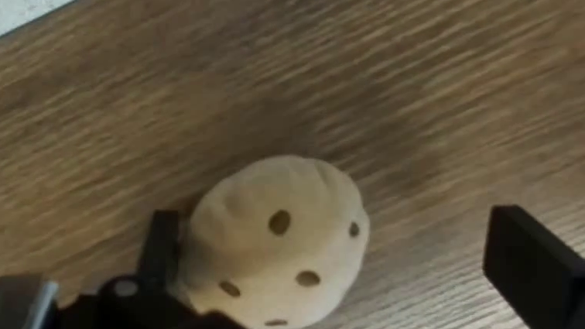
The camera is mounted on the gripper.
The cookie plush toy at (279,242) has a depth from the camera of 149 mm.
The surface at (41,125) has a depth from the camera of 166 mm.
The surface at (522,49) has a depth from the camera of 185 mm.
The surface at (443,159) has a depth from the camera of 193 mm.
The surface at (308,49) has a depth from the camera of 173 mm.
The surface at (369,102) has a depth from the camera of 182 mm.
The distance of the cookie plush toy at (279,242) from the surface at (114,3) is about 83 mm.
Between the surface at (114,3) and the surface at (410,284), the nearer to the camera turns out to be the surface at (114,3).
